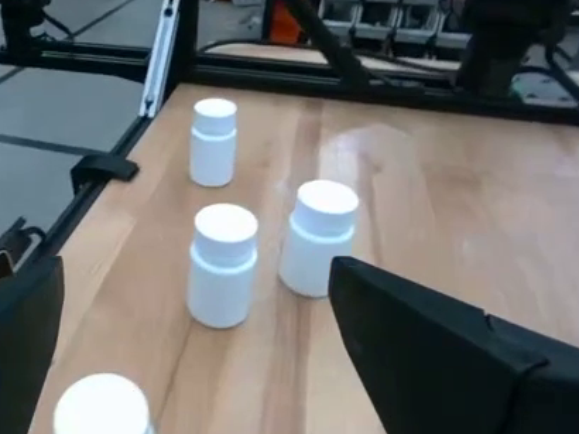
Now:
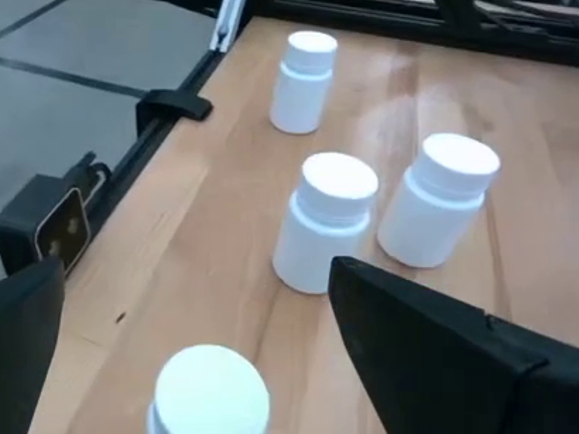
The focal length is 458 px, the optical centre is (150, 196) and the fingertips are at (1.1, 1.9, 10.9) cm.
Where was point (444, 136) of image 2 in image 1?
[315, 182]
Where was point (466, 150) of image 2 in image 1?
[332, 193]
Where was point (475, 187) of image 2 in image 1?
[343, 224]
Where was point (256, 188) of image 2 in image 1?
[176, 238]
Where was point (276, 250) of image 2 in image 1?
[188, 292]
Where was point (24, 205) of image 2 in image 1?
out of view
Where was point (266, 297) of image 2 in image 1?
[180, 334]
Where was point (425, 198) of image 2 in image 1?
[305, 236]
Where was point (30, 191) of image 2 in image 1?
out of view
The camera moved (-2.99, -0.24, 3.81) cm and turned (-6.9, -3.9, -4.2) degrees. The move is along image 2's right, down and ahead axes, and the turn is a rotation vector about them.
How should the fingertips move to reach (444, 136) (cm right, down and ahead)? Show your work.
In image 1: (315, 182)
Lens distortion: small
Corrected for the turn = (315, 182) rotated by (6.9, 3.9, 4.2) degrees = (356, 139)
Shift in x = 356 - 444 = -88 px
Pixels from centre = 356 - 150 = 206 px
Depth = (focal length * move right - pixels from centre * move ahead) / shift = (458 * (-2.99) - 206 * 3.81) / (-88) = (-1369.42 - 784.86) / (-88) = -2154.28 / (-88) = 24.5 cm
Right of the camera: about 15.9 cm
Down from the camera: about -3.3 cm
From the fingertips = (right, down, depth) - fingertips = (15.9, -3.3, 24.5) - (1.1, 1.9, 10.9) = (14.8, -5.2, 13.6) cm
Would closing now pinch that exact spot? no
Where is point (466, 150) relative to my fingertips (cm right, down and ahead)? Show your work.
In image 1: (332, 193)
Lens distortion: small
Corrected for the turn = (332, 193) rotated by (6.9, 3.9, 4.2) degrees = (372, 152)
Shift in x = 372 - 466 = -94 px
Pixels from centre = 372 - 150 = 222 px
Depth = (focal length * move right - pixels from centre * move ahead) / shift = (458 * (-2.99) - 222 * 3.81) / (-94) = (-1369.42 - 845.82) / (-94) = -2215.24 / (-94) = 23.6 cm
Right of the camera: about 16.5 cm
Down from the camera: about -2.4 cm
From the fingertips = (right, down, depth) - fingertips = (16.5, -2.4, 23.6) - (1.1, 1.9, 10.9) = (15.4, -4.3, 12.7) cm
Would closing now pinch that exact spot? no
